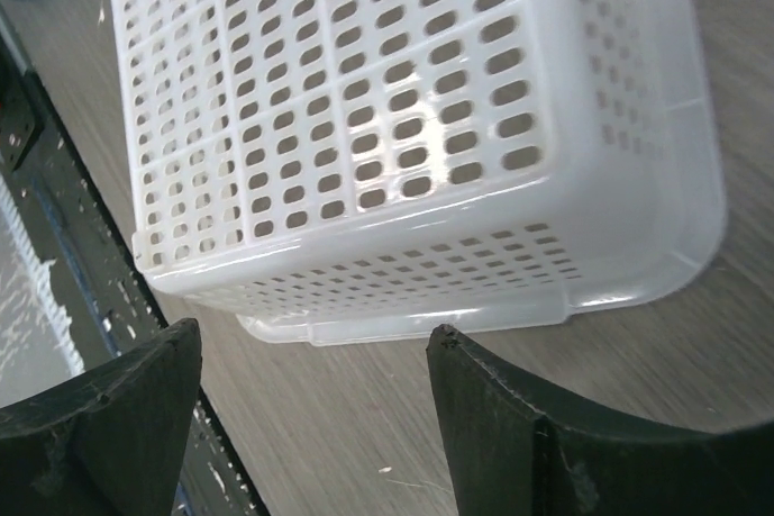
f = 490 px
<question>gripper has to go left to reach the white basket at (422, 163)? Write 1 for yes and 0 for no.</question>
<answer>0</answer>
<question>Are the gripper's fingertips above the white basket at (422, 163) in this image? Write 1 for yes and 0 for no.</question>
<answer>0.</answer>
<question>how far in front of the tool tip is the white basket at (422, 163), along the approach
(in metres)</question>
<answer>0.04 m from the fingertips.</answer>
